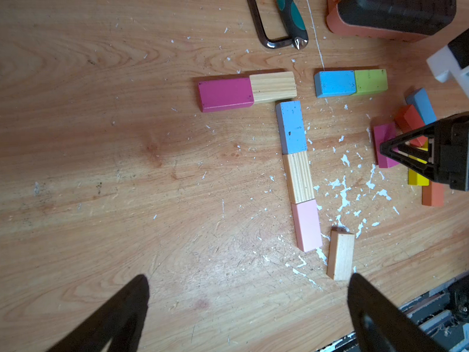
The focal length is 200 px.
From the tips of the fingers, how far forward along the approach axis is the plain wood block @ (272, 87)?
19.7 centimeters or so.
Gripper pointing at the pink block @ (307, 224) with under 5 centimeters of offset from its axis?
No
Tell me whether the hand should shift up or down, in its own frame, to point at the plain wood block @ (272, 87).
For pointing at the plain wood block @ (272, 87), the required vertical shift in the gripper's frame is up.
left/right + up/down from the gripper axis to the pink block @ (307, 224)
To line the gripper up with the pink block @ (307, 224) in its own frame, it should move 7.6 centimeters to the right and 8.4 centimeters down.
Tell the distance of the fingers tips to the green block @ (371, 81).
I'd put it at 31.4 centimeters.
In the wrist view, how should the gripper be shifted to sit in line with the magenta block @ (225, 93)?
The offset is 2.5 centimeters to the left and 6.0 centimeters up.
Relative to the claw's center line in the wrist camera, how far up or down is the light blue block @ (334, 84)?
Nudge it 6.6 centimeters up.
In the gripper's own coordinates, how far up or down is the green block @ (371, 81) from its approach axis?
The up/down offset of the green block @ (371, 81) from the tool axis, in the gripper's frame, is 6.8 centimeters up.
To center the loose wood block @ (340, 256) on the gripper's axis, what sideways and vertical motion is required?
The in-plane displacement from the gripper axis to the loose wood block @ (340, 256) amounts to 12.6 centimeters to the right and 13.1 centimeters down.
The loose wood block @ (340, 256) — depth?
Its depth is about 27.2 centimeters.
